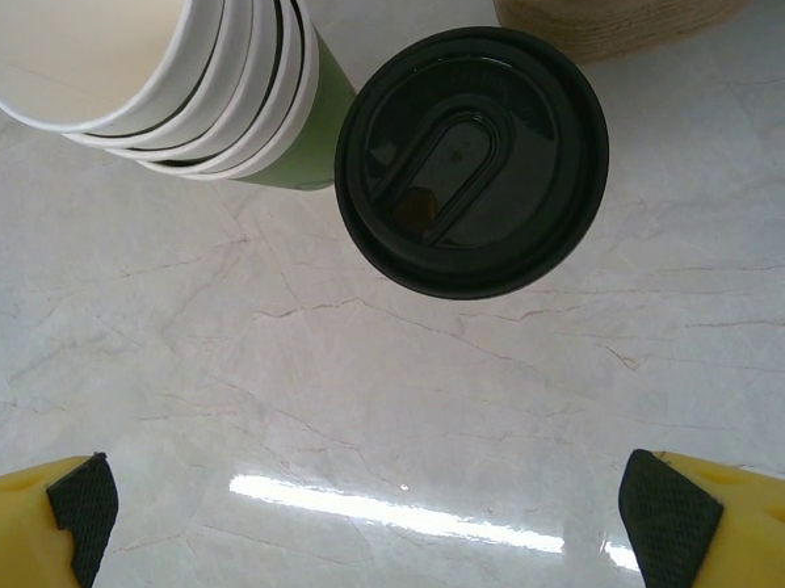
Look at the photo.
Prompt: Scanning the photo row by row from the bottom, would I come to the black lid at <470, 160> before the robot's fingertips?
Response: No

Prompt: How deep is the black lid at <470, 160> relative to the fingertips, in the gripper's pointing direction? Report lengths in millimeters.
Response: Around 90 millimeters

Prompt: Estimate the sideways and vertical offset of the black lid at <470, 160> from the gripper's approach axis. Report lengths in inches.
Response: Right: 1.3 inches, then up: 1.5 inches

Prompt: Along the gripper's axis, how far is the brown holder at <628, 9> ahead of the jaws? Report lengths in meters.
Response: Around 0.130 meters

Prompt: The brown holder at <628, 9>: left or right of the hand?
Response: Right

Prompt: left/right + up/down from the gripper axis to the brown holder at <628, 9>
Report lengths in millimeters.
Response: Right: 90 millimeters, then up: 80 millimeters

